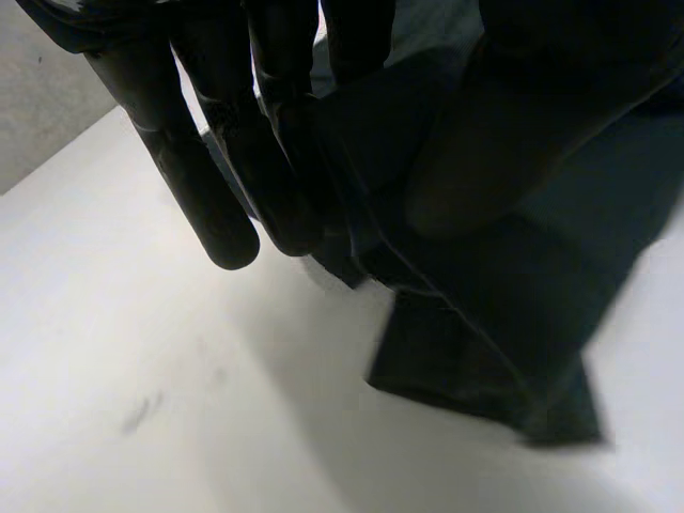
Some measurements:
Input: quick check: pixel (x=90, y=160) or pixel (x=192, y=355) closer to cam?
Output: The nearer one is pixel (x=192, y=355).
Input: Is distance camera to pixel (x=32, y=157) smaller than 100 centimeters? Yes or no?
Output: yes
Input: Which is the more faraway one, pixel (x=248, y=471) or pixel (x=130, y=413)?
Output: pixel (x=130, y=413)
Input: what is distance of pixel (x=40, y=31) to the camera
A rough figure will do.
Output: I'd say 56 centimeters.
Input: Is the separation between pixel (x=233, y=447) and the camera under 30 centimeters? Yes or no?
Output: yes
